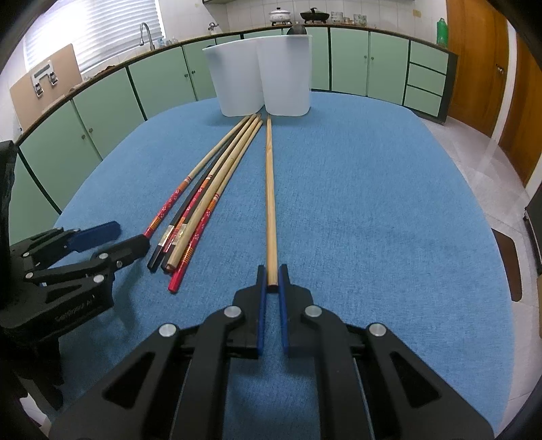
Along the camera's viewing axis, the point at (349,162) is 7.4 inches out.
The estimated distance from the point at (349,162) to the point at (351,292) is 5.1 inches.
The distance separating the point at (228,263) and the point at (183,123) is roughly 11.7 inches.
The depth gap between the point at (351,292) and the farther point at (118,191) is 3.9 inches.
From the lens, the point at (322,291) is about 4.5 inches away.
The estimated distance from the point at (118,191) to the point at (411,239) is 12.3 inches.
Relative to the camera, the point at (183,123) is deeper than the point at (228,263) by 7.1 inches.
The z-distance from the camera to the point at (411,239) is 5.0 inches.
